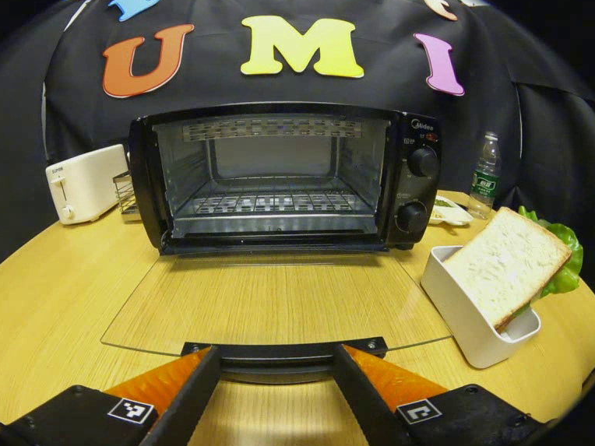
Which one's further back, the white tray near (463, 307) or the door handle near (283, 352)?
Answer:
The white tray
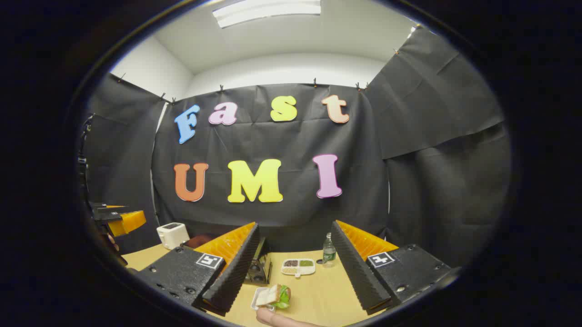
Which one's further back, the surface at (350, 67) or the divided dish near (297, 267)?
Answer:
The surface at (350, 67)
